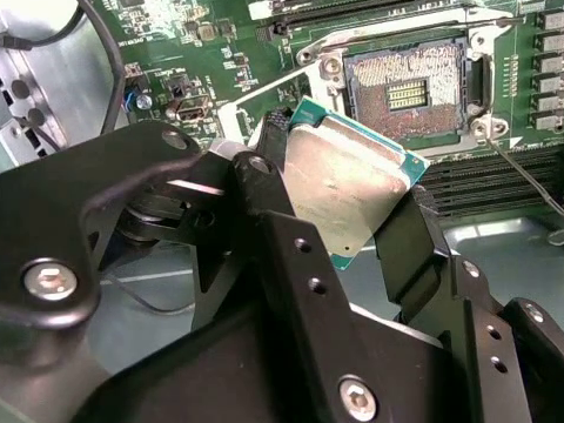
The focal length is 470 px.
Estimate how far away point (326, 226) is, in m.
0.152
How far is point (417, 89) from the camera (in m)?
0.235
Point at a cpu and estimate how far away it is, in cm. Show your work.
Pixel: (349, 179)
Endpoints: (288, 136), (386, 217)
Apparent span = √((386 - 288)² + (217 - 136)²) = 127 px
Actual span ≈ 4.1 cm
Distance from the camera = focal length × actual span / apparent span = 470 × 4.1 / 127 = 15.2 cm
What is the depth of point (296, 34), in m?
0.222
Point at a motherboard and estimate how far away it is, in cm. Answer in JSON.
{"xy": [172, 47], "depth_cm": 22.7}
